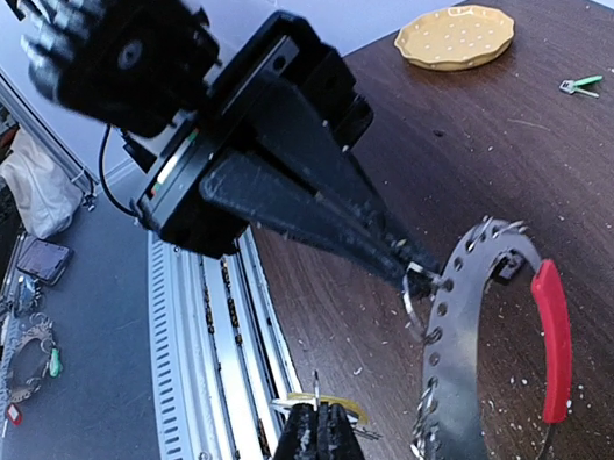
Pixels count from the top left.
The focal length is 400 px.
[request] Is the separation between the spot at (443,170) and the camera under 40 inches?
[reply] Yep
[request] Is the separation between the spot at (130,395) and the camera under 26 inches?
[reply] Yep
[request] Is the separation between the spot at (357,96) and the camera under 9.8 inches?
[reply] Yep
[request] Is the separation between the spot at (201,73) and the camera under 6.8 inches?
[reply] Yep
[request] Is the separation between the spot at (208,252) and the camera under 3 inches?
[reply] Nope
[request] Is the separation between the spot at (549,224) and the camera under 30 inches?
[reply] Yep
